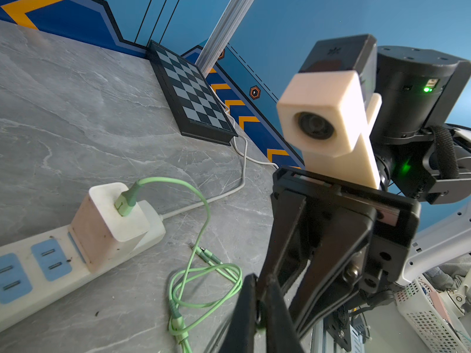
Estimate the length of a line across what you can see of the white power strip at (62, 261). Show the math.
Real size ≈ 5.4 cm
Edge pixels: (46, 232), (77, 287)
Size in pixels = √((77 − 46)² + (287 − 232)²) = 63 px
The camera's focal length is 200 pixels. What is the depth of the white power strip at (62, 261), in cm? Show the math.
Distance from the camera = focal length × real size / size in pixels = 200 × 5.4 / 63 = 17.1 cm
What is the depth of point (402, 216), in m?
0.120
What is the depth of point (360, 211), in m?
0.121
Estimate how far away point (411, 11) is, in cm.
55.3
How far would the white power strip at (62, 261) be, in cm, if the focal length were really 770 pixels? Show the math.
Distance from the camera = focal length × real size / size in pixels = 770 × 5.4 / 63 = 66.0 cm
